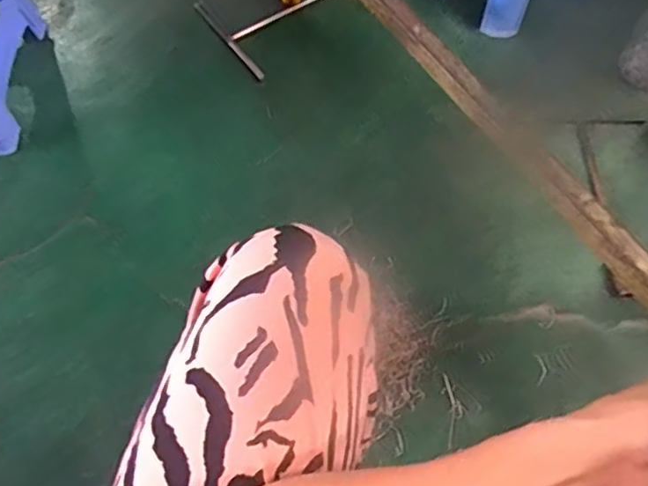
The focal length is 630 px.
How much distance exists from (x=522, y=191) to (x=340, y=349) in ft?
1.829

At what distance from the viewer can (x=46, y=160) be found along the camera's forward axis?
34.50 inches

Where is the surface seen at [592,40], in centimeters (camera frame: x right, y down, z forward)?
(43.2, -32.7, 98.9)

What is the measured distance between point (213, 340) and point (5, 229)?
575 millimetres

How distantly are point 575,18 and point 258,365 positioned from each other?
2.941 feet

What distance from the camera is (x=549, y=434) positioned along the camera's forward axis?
0.353m

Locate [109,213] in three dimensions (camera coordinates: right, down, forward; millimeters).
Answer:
(-285, -40, 833)

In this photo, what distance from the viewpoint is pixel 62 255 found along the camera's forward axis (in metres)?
0.809

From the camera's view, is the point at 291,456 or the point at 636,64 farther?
the point at 636,64

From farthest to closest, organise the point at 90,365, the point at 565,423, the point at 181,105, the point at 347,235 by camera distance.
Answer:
1. the point at 181,105
2. the point at 347,235
3. the point at 90,365
4. the point at 565,423

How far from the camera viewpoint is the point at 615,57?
96.7 centimetres

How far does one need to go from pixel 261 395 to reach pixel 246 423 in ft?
0.059

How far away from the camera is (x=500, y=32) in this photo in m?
1.009

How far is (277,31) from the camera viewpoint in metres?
1.010

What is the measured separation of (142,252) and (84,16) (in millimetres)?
461

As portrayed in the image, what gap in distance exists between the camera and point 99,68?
96.5cm

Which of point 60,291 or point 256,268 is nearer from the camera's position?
point 256,268

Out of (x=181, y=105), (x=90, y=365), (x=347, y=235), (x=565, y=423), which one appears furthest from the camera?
(x=181, y=105)

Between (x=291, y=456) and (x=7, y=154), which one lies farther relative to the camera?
(x=7, y=154)

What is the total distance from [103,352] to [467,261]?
47.0cm

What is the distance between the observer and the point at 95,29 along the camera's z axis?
39.65 inches

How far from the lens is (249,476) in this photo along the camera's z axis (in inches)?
14.48

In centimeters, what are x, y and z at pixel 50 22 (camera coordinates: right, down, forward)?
(-44.7, -36.1, 100.3)
